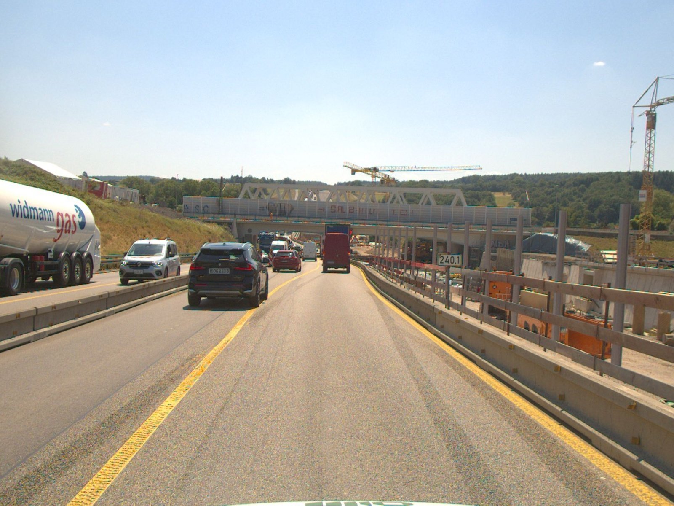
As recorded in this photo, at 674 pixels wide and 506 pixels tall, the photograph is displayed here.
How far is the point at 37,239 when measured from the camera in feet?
73.0

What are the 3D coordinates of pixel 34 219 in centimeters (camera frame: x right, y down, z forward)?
(-973, -103, 2169)

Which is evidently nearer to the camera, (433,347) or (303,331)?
(433,347)

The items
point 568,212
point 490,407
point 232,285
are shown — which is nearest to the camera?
point 490,407

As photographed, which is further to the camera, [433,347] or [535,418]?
[433,347]

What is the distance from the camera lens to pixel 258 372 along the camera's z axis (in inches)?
332

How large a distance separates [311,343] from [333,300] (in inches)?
369

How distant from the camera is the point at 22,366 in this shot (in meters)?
8.58

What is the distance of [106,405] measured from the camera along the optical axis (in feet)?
21.1

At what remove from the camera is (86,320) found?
43.0 feet

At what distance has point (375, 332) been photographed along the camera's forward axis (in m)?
12.7

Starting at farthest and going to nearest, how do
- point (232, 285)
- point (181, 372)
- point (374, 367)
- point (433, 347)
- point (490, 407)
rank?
point (232, 285) → point (433, 347) → point (374, 367) → point (181, 372) → point (490, 407)

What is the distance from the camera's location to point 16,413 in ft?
20.2

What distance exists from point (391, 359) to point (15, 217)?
15234 millimetres

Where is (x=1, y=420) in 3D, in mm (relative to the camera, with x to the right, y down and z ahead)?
(-2932, 1395, 5899)

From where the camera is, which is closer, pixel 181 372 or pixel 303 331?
pixel 181 372

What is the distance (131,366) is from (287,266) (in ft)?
119

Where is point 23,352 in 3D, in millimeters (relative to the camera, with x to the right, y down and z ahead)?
(-4437, 1346, 9556)

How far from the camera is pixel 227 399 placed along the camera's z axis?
674 centimetres

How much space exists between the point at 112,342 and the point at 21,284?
11.8 m

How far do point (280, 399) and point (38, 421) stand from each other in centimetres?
230

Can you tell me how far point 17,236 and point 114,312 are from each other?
779 cm

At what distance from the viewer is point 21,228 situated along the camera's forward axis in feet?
68.5
